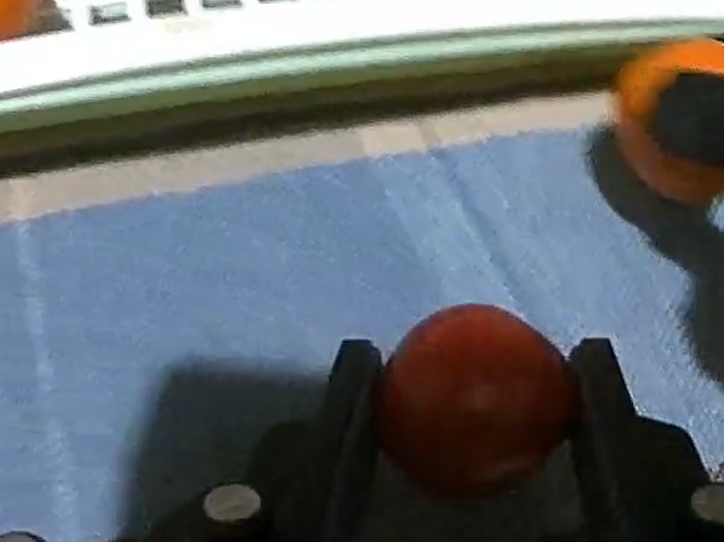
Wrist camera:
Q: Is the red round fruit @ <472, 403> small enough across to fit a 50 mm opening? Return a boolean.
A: true
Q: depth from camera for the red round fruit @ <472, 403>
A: 10.1 cm
